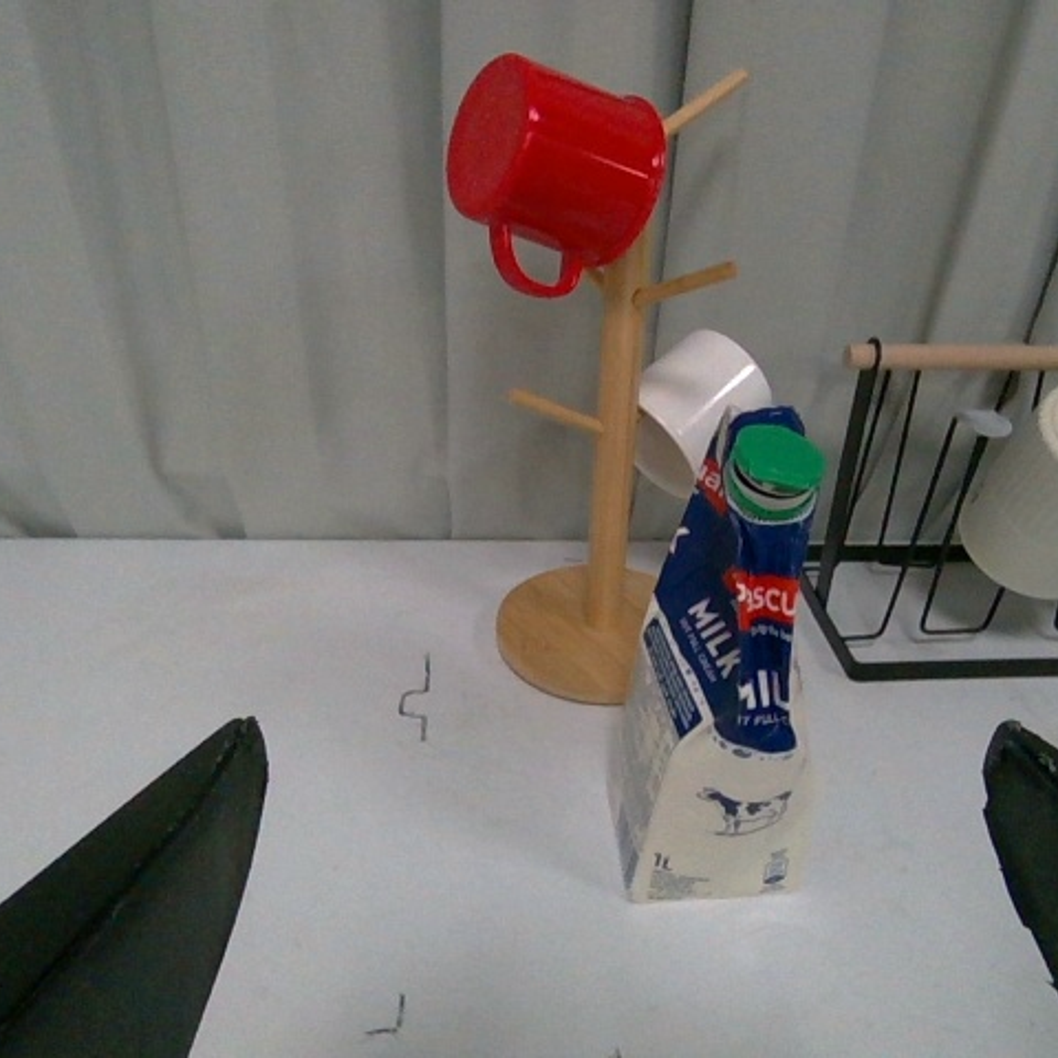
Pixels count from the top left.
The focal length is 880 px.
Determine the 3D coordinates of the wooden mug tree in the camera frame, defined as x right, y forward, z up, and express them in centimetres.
[2.4, 52.7, -4.8]
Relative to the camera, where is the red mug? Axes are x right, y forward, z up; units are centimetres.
[1.1, 34.6, 15.1]
